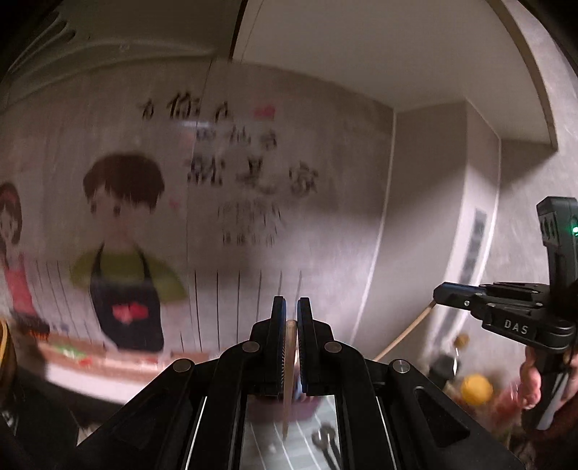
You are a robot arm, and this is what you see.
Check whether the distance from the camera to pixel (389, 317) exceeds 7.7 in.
Yes.

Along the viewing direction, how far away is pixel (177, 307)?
14.8 in or so.

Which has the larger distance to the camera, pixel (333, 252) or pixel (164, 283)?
The more distant is pixel (333, 252).

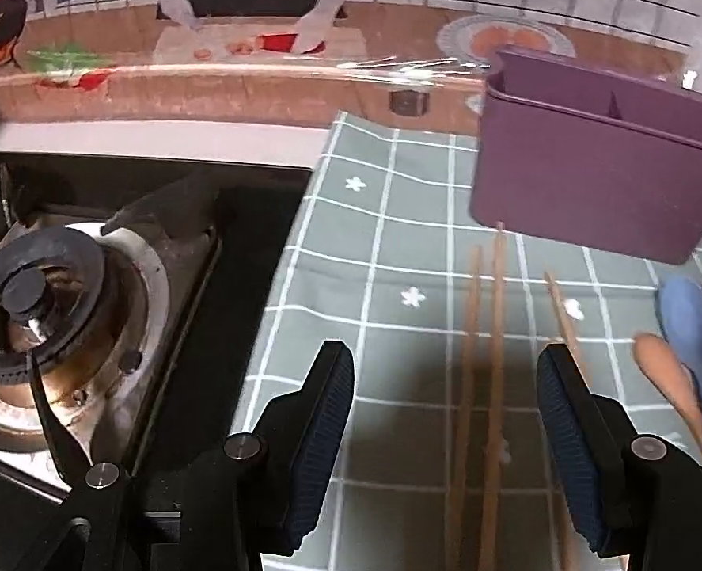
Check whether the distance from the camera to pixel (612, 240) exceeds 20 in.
No.

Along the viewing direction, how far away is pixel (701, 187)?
9.9 in or so.

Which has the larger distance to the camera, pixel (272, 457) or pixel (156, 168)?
The more distant is pixel (156, 168).

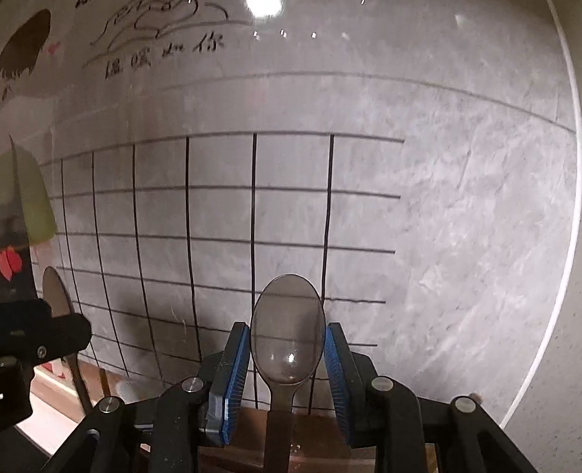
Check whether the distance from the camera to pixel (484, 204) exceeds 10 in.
No.

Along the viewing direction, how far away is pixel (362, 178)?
5.7 in or so.

